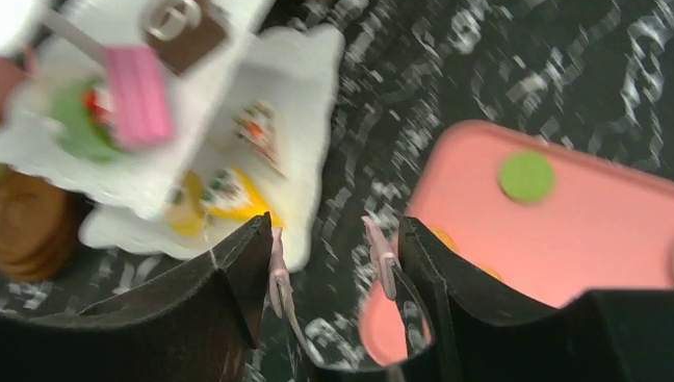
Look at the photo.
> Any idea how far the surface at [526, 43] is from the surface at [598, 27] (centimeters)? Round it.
I get 6 cm.
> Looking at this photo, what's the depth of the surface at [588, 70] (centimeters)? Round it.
Approximately 39 cm.
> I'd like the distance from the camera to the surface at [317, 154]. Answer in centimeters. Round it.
The surface at [317, 154] sits about 42 cm away.
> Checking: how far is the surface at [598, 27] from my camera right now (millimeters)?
Close to 396 mm.
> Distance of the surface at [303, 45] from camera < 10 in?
No
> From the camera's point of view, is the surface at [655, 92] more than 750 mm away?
No
